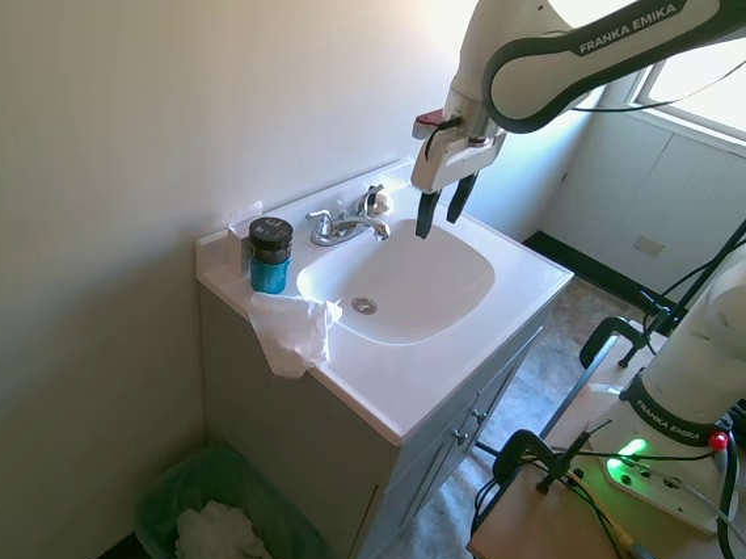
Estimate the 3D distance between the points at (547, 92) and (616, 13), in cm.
8.8
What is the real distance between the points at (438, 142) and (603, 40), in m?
0.225
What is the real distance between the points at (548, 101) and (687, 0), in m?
0.137
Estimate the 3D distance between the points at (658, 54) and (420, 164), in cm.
29.2
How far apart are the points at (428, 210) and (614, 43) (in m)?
0.325
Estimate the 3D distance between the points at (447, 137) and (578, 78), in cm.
19.4
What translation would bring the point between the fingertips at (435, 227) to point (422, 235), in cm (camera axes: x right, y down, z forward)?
-2.8, 1.8, -3.4
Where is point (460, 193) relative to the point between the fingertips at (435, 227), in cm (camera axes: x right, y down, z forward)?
3.8, -5.4, -1.3
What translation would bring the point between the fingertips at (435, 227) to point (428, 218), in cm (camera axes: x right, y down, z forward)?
-2.6, -0.4, -6.3
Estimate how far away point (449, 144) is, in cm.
69.4
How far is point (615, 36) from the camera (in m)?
0.505
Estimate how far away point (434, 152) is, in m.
0.696
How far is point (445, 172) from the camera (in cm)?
72.9
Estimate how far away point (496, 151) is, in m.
0.818
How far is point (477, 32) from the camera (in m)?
0.643
